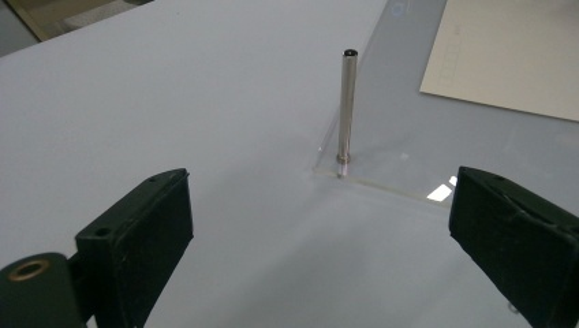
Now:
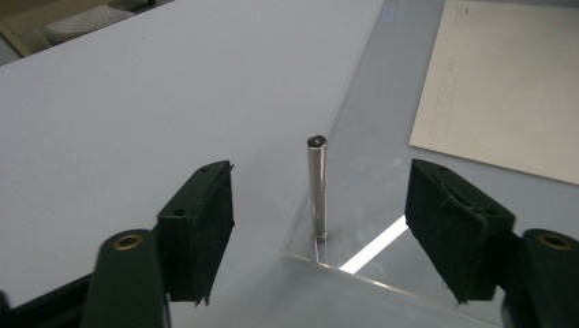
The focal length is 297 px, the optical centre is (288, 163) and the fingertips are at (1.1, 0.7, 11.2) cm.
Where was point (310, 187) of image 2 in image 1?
[341, 101]
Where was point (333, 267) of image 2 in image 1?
[357, 181]
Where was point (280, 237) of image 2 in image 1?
[310, 159]
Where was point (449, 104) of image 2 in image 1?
[455, 60]
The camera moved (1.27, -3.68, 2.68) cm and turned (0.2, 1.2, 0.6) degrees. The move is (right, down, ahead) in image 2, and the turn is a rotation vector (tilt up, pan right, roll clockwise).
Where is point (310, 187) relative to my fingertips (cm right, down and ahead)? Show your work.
Match in image 1: (341, 101)
Lens distortion: small
With the camera's turn undone = (341, 101) rotated by (-0.2, -1.2, -0.6) degrees = (334, 102)
Parallax in y = 102 − 187 = -85 px
Pixels from centre = 102 − 163 = -61 px
Depth = (focal length × move down − pixels from centre × move ahead) / parallax = (297 × (-3.68) − (-61) × 2.68) / (-85) = (-1092.96 − (-163.48)) / (-85) = -929.48 / (-85) = 10.9 cm
Right of the camera = (x − centre x) × depth / focal length = (310 − 288) × 10.9 / 297 = 0.8 cm
Down from the camera = (y − centre y) × depth / focal length = (187 − 163) × 10.9 / 297 = 0.9 cm
Offset = (right, down, depth) − fingertips = (0.8, 0.9, 10.9) − (1.1, 0.7, 11.2) = (-0.3, 0.2, -0.3) cm
Is that point where the fingertips would close? yes
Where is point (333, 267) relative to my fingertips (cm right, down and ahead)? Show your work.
Match in image 1: (357, 181)
Lens distortion: small
With the camera's turn undone = (357, 181) rotated by (-0.2, -1.2, -0.6) degrees = (351, 181)
Parallax in y = 181 − 267 = -86 px
Pixels from centre = 181 − 163 = 18 px
Depth = (focal length × move down − pixels from centre × move ahead) / parallax = (297 × (-3.68) − 18 × 2.68) / (-86) = (-1092.96 − 48.24) / (-86) = -1141.2 / (-86) = 13.3 cm
Right of the camera = (x − centre x) × depth / focal length = (333 − 288) × 13.3 / 297 = 2.0 cm
Down from the camera = (y − centre y) × depth / focal length = (267 − 163) × 13.3 / 297 = 4.7 cm
Offset = (right, down, depth) − fingertips = (2.0, 4.7, 13.3) − (1.1, 0.7, 11.2) = (0.9, 4.0, 2.1) cm
Is that point where the fingertips would close? no
